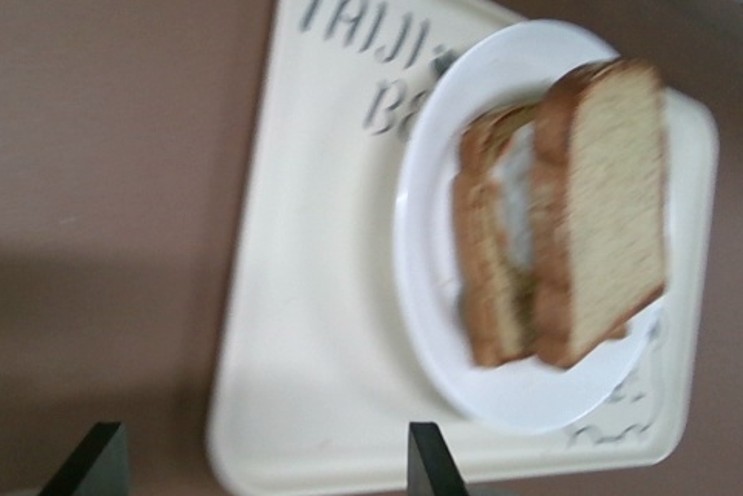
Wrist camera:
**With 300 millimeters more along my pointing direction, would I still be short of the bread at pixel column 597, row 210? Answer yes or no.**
no

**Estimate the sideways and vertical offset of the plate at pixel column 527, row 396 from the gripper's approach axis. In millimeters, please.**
right 145 millimeters and down 63 millimeters

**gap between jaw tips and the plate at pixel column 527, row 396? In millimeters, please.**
approx. 249 millimeters

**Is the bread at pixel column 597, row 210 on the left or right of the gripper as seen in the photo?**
right

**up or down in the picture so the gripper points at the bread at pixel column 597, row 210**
up

